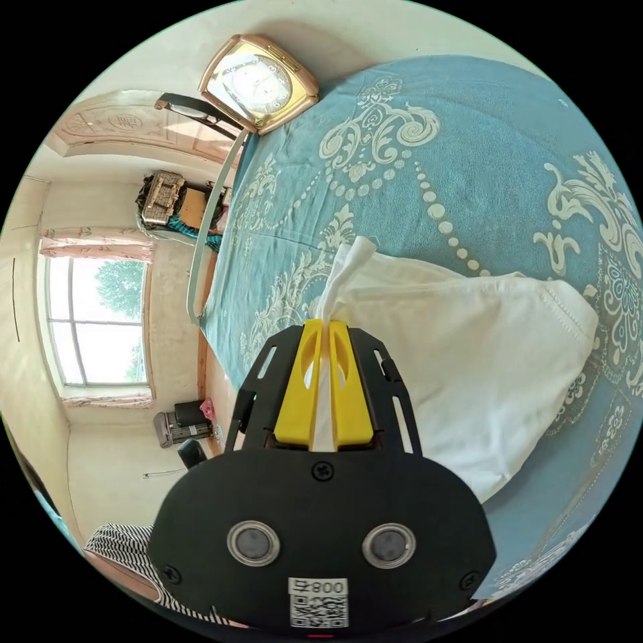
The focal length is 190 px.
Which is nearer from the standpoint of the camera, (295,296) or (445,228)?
(445,228)

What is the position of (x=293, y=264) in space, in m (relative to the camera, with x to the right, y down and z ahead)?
(-0.066, -0.131, 0.390)

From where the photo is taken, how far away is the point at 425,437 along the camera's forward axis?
193mm

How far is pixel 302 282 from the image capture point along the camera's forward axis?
36.8 centimetres

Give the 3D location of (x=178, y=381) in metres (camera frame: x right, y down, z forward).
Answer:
(-3.128, 1.198, 3.197)

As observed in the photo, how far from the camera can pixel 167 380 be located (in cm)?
300.6

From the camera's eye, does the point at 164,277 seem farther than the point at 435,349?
Yes

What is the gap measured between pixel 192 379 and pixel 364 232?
4536 mm

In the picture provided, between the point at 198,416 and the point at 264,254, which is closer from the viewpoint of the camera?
the point at 264,254

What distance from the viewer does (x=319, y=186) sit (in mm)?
342

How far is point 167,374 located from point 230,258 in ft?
12.719

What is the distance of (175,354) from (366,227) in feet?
13.645

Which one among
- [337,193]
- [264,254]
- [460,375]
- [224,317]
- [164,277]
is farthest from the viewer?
[164,277]

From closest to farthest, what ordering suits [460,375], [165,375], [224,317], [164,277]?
[460,375], [224,317], [164,277], [165,375]

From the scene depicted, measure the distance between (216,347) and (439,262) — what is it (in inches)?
32.93

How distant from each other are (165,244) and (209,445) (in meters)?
4.136

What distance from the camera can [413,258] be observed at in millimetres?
219

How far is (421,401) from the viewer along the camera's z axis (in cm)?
20.2

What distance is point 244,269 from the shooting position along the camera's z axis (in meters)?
0.565

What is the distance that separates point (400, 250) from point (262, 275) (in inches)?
14.63

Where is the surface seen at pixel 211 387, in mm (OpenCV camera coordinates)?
(-2348, 1285, 3361)

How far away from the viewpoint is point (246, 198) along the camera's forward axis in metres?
0.611

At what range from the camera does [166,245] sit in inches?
85.90
